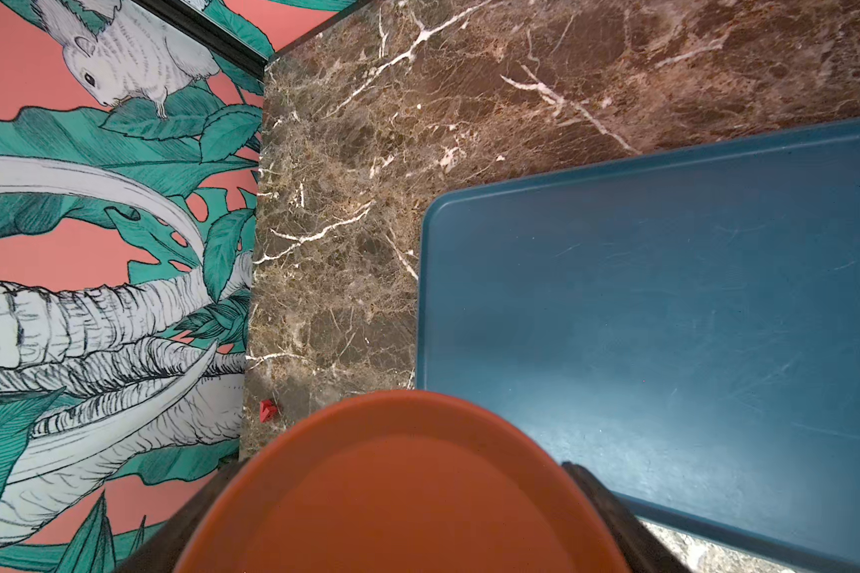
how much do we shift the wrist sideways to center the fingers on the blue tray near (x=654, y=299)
right 0.202 m
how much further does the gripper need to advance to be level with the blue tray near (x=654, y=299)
approximately 0.177 m
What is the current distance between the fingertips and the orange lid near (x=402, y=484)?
approximately 0.008 m
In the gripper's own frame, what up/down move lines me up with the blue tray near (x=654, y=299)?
down 0.042 m
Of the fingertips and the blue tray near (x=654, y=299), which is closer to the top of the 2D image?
the blue tray near (x=654, y=299)
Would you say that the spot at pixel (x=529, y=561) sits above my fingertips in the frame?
no
